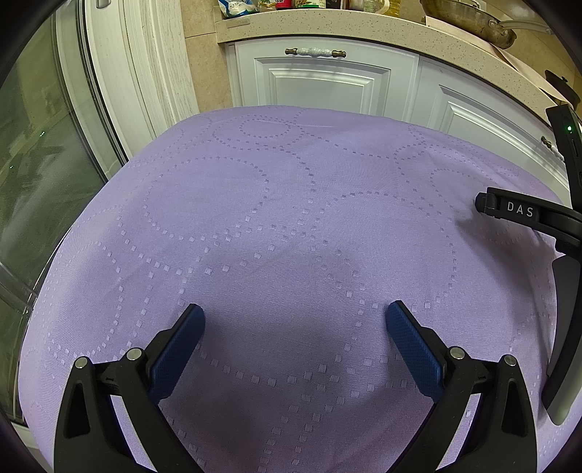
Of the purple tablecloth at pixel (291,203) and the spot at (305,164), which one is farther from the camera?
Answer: The spot at (305,164).
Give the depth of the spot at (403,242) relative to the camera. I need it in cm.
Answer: 12.6 centimetres.
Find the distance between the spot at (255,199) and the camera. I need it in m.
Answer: 0.144 metres.
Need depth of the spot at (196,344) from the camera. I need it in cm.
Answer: 9.0 centimetres.
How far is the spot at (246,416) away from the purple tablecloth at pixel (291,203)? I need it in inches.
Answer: 4.9 inches.
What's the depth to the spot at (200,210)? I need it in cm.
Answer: 13.8 centimetres.
